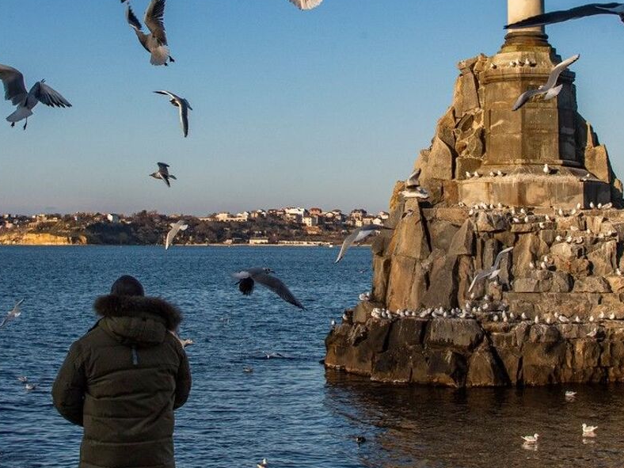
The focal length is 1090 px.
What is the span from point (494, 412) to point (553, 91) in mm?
13168

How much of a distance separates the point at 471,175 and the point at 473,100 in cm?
364

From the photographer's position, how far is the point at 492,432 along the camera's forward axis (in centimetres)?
2348

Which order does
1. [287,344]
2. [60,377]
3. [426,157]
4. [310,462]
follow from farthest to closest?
[287,344]
[426,157]
[310,462]
[60,377]

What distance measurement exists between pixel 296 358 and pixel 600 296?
1185 cm

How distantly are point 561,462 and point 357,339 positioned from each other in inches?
508

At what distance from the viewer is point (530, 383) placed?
1170 inches

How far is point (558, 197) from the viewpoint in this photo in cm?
3440

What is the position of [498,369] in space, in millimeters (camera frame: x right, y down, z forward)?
(5026, 3640, 29547)

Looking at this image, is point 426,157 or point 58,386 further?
point 426,157

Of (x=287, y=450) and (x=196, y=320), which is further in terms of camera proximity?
(x=196, y=320)

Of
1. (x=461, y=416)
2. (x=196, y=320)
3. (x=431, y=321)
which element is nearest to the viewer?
(x=461, y=416)

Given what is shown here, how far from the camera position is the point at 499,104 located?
35.8 m

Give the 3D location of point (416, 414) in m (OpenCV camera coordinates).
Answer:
(2.49, 4.27, 26.04)

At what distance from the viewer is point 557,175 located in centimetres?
3490

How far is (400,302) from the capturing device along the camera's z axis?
32701mm

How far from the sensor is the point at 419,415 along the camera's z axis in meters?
25.9

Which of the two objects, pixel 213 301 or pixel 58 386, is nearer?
pixel 58 386

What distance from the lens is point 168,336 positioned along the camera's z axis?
717 cm

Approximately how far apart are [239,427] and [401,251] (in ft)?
32.0

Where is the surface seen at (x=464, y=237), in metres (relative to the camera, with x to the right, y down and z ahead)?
(4.50, 0.11, 32.15)

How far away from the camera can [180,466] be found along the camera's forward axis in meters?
20.4

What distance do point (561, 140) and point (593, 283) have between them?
6.45m
